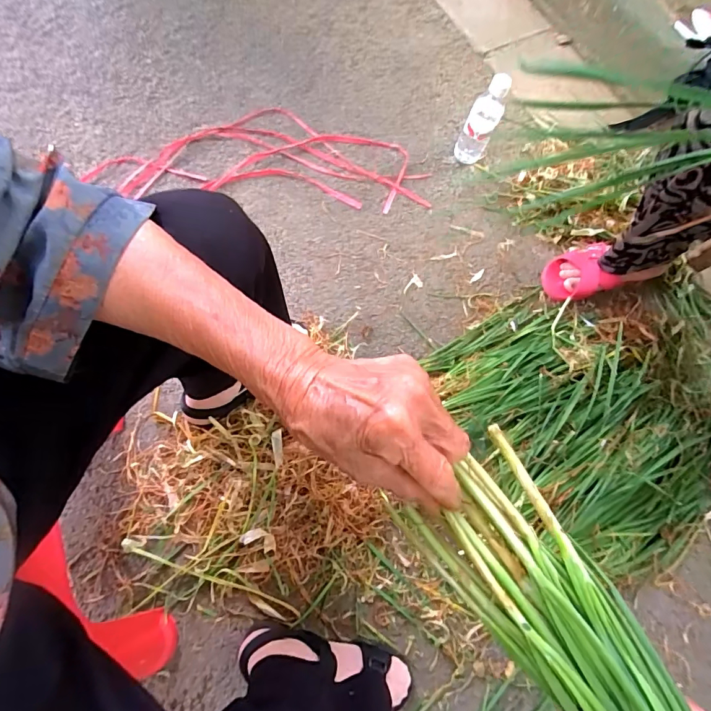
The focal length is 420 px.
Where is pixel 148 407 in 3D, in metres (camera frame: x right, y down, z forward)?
(-0.332, 0.083, 0.680)

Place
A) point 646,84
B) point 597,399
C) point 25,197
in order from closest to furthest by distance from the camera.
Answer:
point 25,197 → point 597,399 → point 646,84

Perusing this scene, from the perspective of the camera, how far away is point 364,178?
0.862m

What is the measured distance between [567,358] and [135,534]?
0.731 m

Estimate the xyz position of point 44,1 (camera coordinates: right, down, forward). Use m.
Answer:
(-0.647, -0.738, 0.885)

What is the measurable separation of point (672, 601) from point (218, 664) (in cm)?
67.4

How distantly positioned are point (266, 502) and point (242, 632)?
0.582 feet

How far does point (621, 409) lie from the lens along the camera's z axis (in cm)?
69.0

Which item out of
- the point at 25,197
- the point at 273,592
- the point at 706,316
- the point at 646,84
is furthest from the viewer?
the point at 646,84

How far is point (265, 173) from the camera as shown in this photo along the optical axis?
2.768 ft

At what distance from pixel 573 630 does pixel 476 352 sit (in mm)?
570

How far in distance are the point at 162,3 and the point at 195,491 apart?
99.6 centimetres

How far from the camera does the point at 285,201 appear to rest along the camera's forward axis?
0.830 m

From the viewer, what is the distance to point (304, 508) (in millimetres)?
632

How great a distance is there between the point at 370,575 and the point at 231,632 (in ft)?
0.689

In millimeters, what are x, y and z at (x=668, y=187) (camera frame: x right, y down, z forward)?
(397, -212, 538)

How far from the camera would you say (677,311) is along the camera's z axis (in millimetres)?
808

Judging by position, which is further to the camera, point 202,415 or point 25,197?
point 202,415

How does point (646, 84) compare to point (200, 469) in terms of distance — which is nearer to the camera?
point (200, 469)

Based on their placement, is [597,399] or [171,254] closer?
[171,254]

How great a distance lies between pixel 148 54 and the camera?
0.882 metres

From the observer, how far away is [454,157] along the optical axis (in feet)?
2.923

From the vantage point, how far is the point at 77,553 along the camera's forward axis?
605mm
